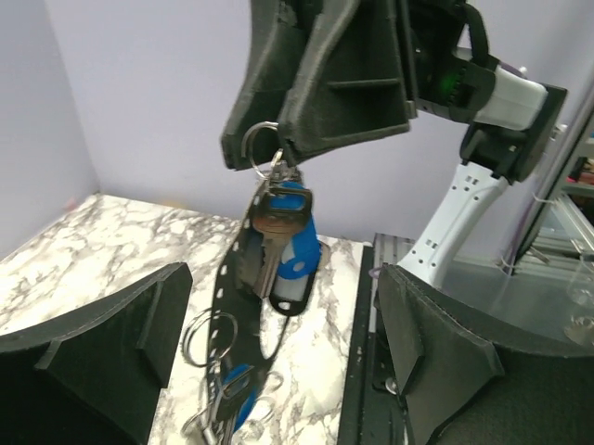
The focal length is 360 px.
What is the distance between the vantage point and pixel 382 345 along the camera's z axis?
2.020ft

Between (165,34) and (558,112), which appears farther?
(165,34)

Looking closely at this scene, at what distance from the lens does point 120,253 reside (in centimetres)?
77.0

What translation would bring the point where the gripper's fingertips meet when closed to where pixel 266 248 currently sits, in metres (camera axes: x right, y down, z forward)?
(-0.007, -0.010, 0.002)

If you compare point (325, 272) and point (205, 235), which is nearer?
point (325, 272)

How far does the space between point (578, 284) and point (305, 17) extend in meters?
0.864

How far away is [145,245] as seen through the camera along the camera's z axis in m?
0.798

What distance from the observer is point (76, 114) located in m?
0.854

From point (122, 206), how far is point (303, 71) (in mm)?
897

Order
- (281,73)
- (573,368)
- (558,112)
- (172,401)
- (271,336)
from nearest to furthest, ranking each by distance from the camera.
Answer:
(573,368) → (281,73) → (558,112) → (172,401) → (271,336)

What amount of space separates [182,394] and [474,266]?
0.656 m

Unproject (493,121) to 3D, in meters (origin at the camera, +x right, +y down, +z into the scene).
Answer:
(0.216, -0.118, 0.404)

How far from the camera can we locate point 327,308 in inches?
27.13

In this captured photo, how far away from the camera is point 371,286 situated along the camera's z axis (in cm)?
74.5

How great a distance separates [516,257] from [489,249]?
5.6 centimetres

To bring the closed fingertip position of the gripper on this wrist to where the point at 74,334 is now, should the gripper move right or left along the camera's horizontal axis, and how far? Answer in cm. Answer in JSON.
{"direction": "left", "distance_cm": 4.1}

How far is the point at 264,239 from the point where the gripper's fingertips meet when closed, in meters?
0.016

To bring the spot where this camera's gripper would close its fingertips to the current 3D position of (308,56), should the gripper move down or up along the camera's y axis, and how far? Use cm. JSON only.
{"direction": "up", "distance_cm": 8.6}

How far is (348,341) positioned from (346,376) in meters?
0.067

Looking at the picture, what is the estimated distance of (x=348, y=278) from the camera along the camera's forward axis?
0.759 m

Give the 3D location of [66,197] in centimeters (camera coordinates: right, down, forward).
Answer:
(-56.7, -7.1, 87.4)

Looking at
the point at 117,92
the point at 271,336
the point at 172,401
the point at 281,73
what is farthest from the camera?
the point at 117,92

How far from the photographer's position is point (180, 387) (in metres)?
0.541

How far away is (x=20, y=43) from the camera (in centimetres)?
69.2

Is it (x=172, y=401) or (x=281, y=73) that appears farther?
(x=172, y=401)

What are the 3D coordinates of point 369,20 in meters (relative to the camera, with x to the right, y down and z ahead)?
(0.032, -0.095, 0.166)

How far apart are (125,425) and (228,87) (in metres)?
0.749
